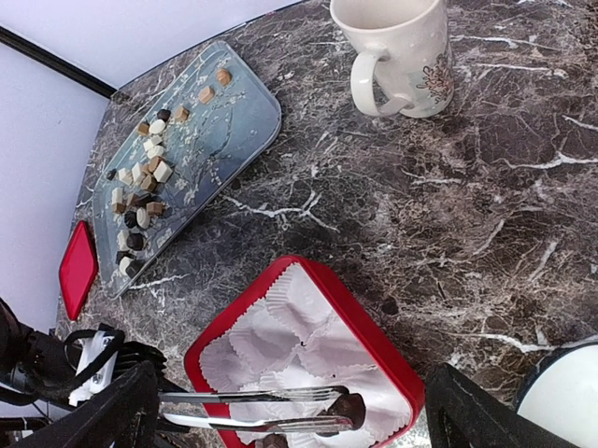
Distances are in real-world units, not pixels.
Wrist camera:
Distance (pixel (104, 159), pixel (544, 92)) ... 85.0 centimeters
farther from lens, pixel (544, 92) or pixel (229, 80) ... pixel (229, 80)
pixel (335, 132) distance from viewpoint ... 35.4 centimeters
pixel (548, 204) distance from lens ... 21.8 centimeters
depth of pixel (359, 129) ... 33.8 centimeters
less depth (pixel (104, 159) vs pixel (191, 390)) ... pixel (191, 390)
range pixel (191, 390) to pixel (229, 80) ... 46.5 centimeters
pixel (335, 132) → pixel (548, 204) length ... 23.9 centimeters
